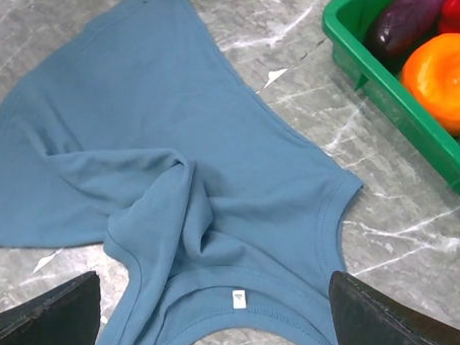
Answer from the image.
Along the tool axis, the small white neck label sits beyond the tool tip by four inches.
The z-distance from the camera to the orange at <453, 74> is thirteen inches.
The along-axis distance from the fingertips to the garment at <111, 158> works out to eight inches.
